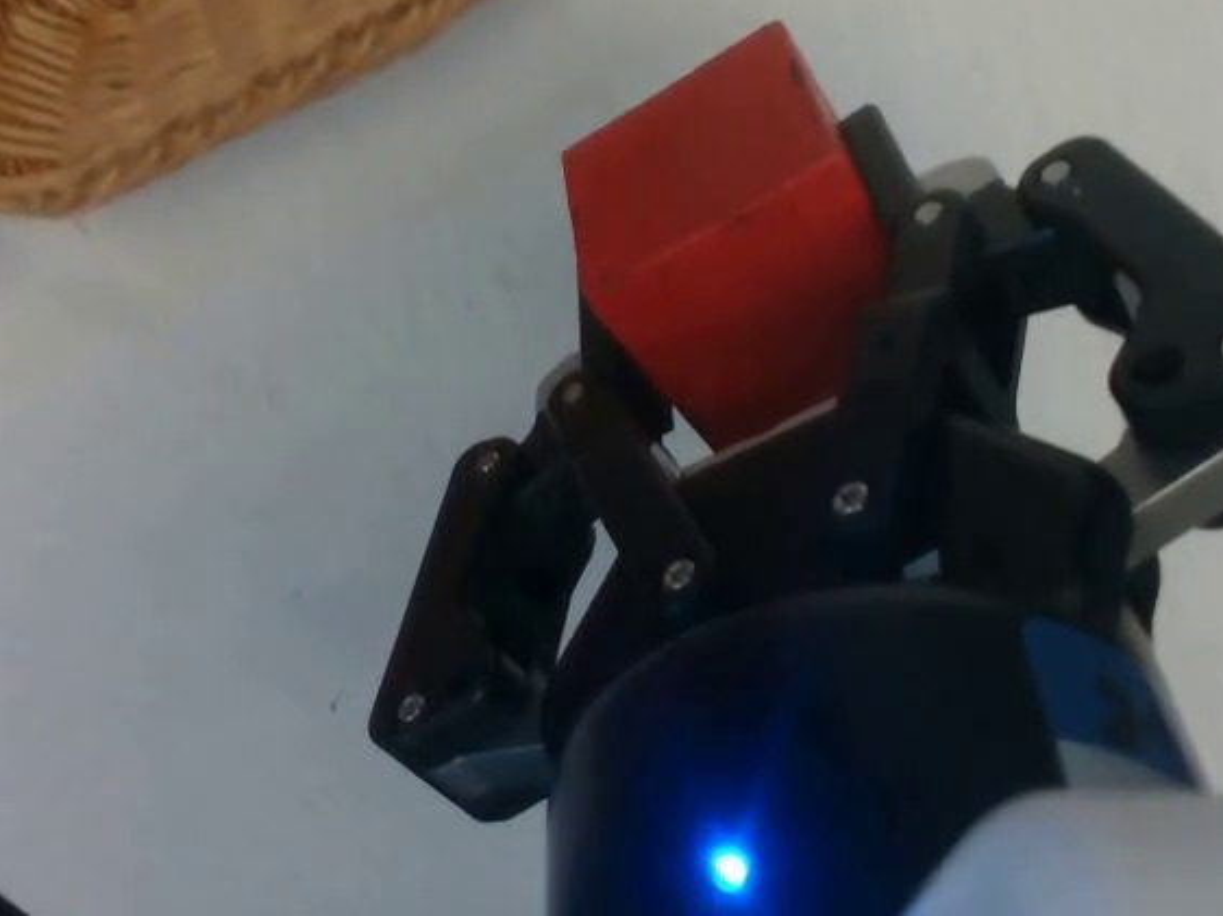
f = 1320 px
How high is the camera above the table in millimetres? approximately 380 mm
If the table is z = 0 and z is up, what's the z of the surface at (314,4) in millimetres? approximately 49 mm
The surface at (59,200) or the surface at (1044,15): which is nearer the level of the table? the surface at (1044,15)
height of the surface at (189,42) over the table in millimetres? approximately 37 mm
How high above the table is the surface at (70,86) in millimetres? approximately 34 mm
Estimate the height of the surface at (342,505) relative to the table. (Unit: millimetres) approximately 0 mm
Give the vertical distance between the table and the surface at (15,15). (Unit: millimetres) approximately 20 mm
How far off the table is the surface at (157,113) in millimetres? approximately 58 mm
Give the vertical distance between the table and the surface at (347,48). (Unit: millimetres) approximately 63 mm
